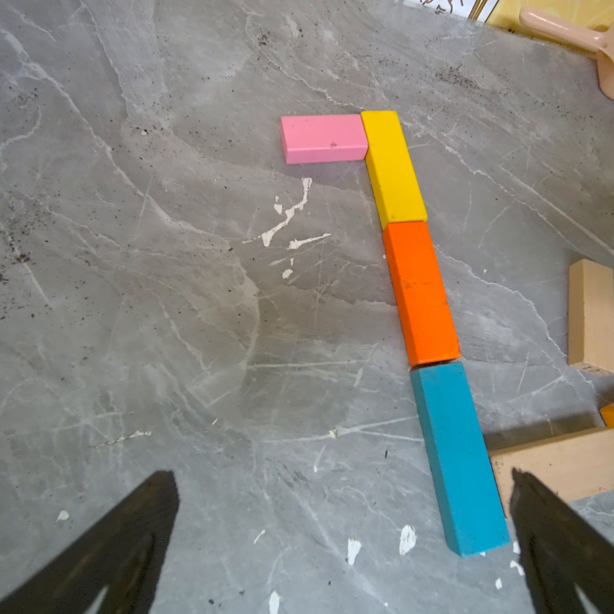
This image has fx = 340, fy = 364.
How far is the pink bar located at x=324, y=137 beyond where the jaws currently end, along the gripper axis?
20.4cm
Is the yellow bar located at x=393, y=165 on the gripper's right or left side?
Right
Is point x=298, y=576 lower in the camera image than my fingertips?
Yes
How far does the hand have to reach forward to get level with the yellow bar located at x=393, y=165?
20.0cm
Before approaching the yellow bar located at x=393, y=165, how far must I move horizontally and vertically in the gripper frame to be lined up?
4.1cm to the right; 5.6cm up
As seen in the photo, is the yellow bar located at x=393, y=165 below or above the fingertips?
Above
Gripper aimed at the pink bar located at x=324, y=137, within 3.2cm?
No
